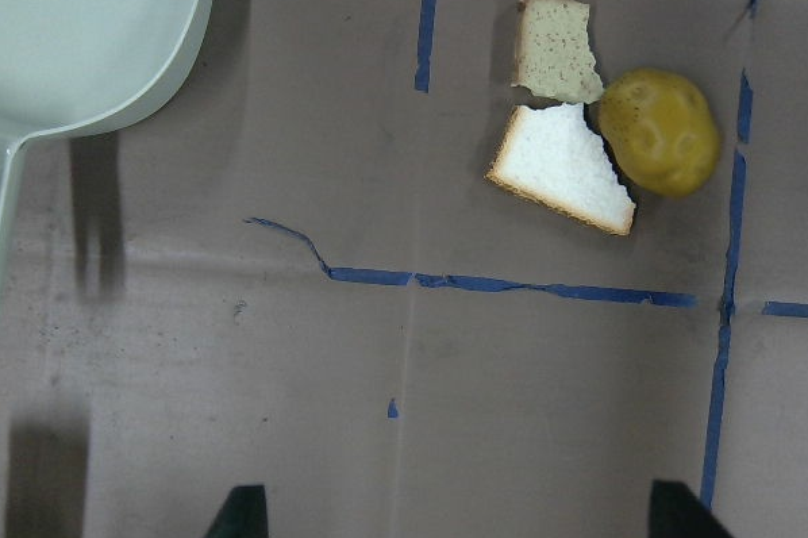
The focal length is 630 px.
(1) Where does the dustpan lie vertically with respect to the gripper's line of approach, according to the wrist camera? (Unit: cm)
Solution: 19.3cm up
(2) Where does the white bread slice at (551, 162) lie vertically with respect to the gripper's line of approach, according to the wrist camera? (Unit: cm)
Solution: 10.2cm up
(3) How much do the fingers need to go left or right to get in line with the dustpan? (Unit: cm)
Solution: 23.5cm left
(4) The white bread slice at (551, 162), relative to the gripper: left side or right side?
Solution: right
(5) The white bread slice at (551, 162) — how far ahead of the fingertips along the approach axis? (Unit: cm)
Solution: 29.3cm
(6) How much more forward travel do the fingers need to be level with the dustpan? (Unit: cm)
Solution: 29.8cm
